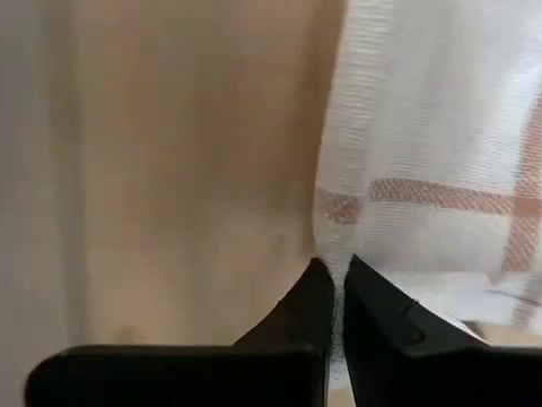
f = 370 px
If you stretched a string from the point at x=461, y=248 straight to the point at x=228, y=326, how long would it be (cm)? Round it. Answer: 10 centimeters.
How far into the scene is the point at x=291, y=205, counting from the camera (cm)? Round it. Answer: 13 centimeters.
Of the point at x=116, y=68 and the point at x=228, y=326, which has the smaller depth? Answer: The point at x=116, y=68.
Distance, the point at x=291, y=205 to the point at x=62, y=36 (cm)? Round it. Answer: 10 centimeters.
Guess how far the point at x=461, y=248 is from the lens. In cm, please. Round it. Answer: 12 centimeters.
What's the camera depth reading for the point at x=359, y=178 (cm)? Round it. Answer: 12 centimeters.
What's the range from the camera to the point at x=364, y=188 (cm)? Round it. Answer: 12 centimeters.
Depth of the point at x=62, y=36 from the viewer (cm)? Round it. Answer: 13 centimeters.
